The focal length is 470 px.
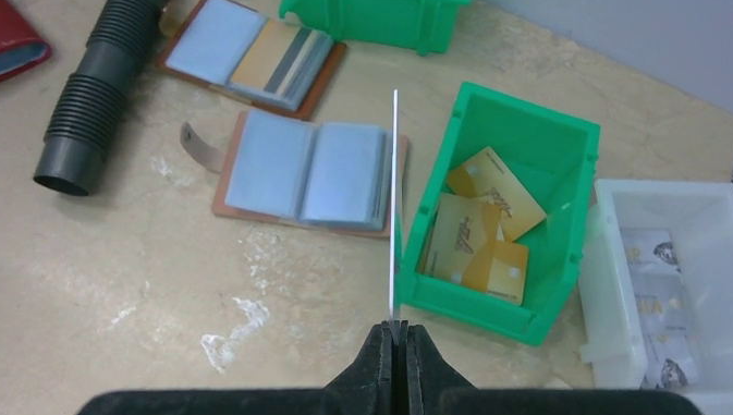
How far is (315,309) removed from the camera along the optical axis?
0.388 meters

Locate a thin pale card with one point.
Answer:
[394,200]

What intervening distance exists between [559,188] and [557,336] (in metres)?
0.126

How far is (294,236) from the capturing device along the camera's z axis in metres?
0.414

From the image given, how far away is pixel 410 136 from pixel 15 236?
1.133 ft

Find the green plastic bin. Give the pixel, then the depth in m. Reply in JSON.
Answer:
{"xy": [478, 312], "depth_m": 0.353}

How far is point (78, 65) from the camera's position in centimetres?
43.4

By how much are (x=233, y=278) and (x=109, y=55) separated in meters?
0.227

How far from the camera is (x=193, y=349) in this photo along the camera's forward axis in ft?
1.225

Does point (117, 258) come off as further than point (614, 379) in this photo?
Yes

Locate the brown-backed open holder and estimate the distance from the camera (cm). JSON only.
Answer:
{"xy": [307, 173], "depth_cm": 42.7}

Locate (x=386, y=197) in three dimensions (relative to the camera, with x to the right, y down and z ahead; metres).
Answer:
(0.018, -0.008, 0.414)

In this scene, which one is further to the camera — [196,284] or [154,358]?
[196,284]

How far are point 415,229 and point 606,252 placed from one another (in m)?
0.144

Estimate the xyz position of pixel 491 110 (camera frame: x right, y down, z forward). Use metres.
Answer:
(0.106, -0.081, 0.394)

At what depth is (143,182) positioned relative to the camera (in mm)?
431

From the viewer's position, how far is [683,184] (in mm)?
359

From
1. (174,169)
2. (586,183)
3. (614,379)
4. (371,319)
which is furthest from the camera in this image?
(174,169)

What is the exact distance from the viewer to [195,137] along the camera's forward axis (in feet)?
1.377

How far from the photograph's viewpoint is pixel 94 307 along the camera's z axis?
0.385 metres
